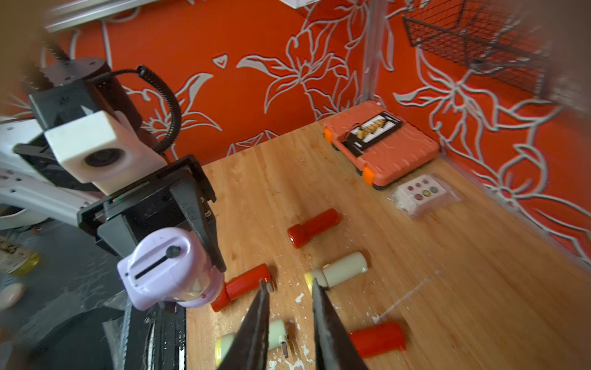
Query: What's the along-axis gap between the gripper tips and the glossy red plastic flashlight at pixel x=302, y=232 in metres? Digits only.
Result: 0.298
Query: For alignment with the glossy red plastic flashlight at pixel x=302, y=232, what lateral step should the arm take in metres? Digits only. Use signs: + is right.
Result: 0.027
